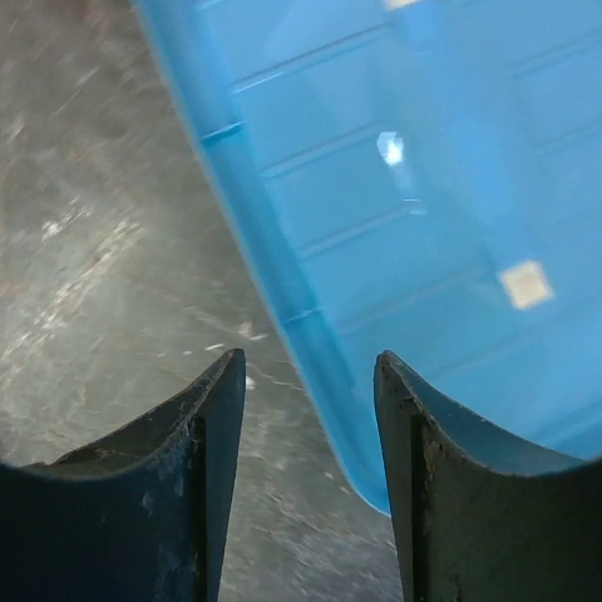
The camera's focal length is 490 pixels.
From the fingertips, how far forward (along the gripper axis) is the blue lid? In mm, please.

120

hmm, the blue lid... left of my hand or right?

right

